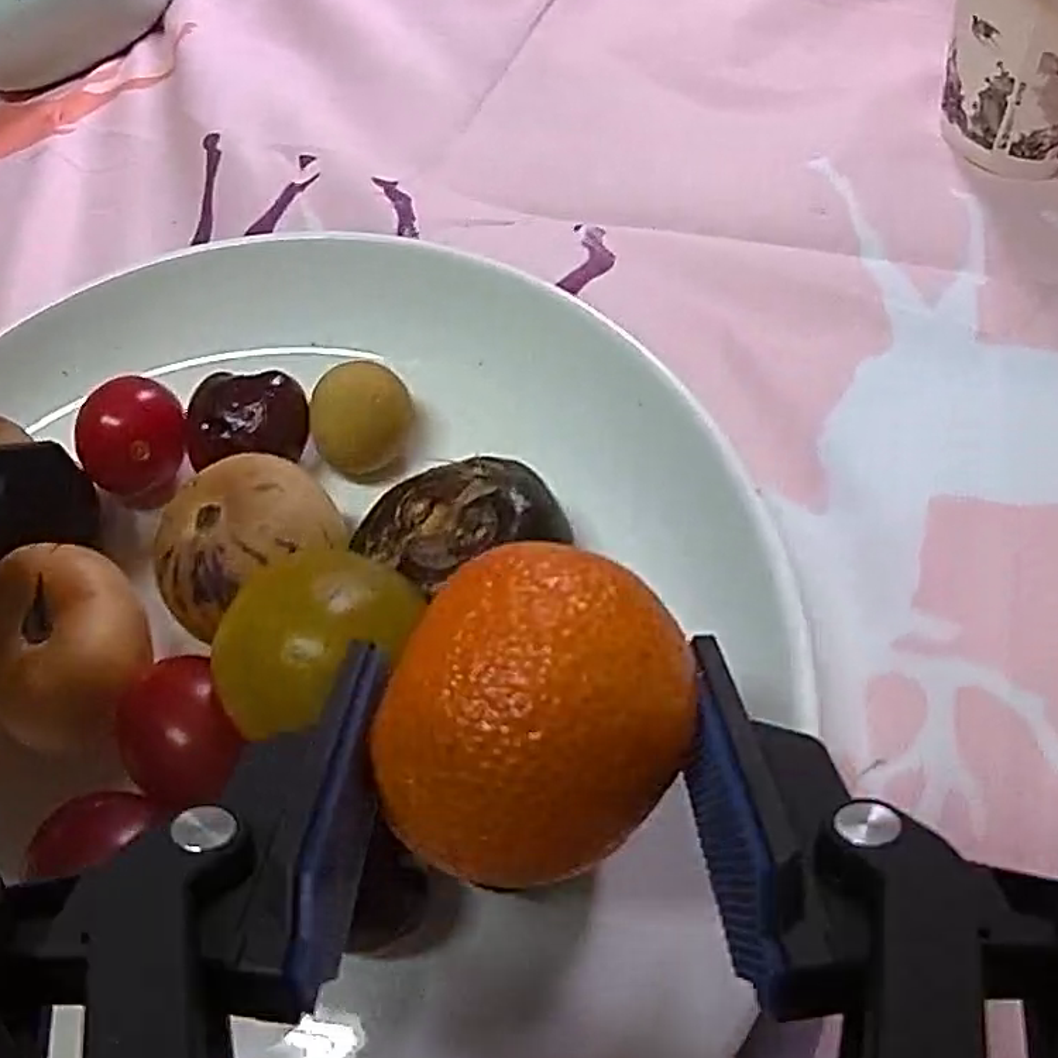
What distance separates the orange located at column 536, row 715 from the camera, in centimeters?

9.2

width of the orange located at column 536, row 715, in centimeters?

3.6

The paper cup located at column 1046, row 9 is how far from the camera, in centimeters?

21.7

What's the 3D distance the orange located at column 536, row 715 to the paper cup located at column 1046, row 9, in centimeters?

26.6

